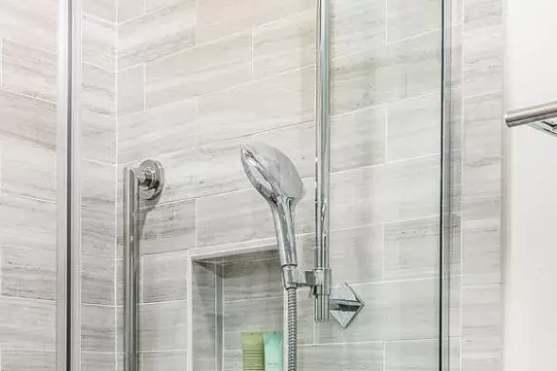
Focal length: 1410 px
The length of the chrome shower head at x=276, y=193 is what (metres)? 0.22 meters.
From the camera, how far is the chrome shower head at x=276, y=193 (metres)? 2.46 meters.
